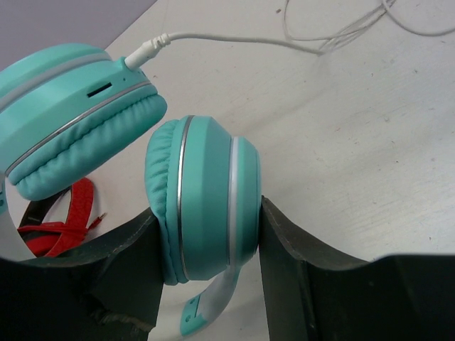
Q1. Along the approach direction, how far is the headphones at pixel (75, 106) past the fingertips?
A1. 0.7in

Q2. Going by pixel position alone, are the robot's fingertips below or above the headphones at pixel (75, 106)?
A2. Below

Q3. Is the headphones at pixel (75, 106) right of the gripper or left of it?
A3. Left

